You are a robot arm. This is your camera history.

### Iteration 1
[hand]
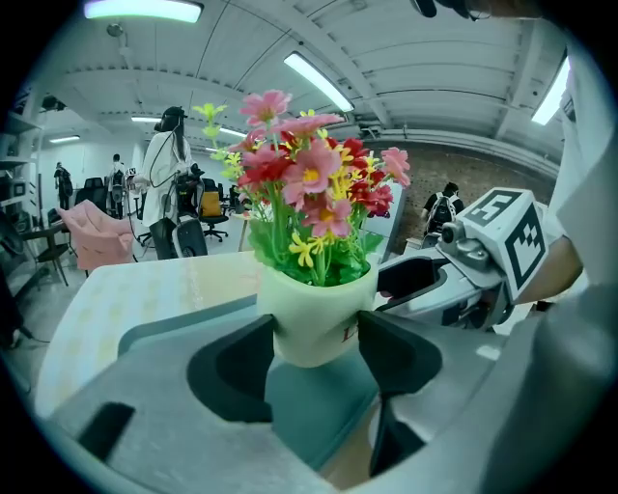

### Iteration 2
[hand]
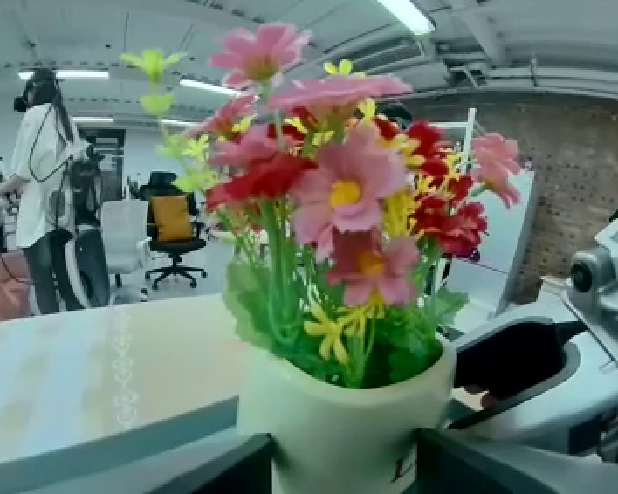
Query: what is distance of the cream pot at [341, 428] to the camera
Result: 6.9 centimetres.
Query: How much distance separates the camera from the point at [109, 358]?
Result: 20.0 centimetres.
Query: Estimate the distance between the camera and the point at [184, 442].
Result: 12.5 centimetres.
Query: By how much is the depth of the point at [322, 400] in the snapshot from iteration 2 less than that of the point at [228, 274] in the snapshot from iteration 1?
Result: 24.9 centimetres.
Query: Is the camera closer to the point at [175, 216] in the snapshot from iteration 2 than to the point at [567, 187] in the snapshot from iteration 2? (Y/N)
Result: N.
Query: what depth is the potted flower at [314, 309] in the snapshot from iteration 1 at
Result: 7.8 centimetres.
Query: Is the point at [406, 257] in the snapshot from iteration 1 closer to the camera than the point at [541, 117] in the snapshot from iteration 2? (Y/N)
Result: Y.
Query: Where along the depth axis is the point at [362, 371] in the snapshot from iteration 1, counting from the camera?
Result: 15.3 centimetres.
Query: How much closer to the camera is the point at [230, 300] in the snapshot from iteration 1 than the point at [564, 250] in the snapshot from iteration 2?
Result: 161.8 centimetres.
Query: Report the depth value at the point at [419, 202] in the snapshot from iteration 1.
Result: 223.4 centimetres.
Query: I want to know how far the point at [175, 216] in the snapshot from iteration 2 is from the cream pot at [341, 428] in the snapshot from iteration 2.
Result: 303.9 centimetres.
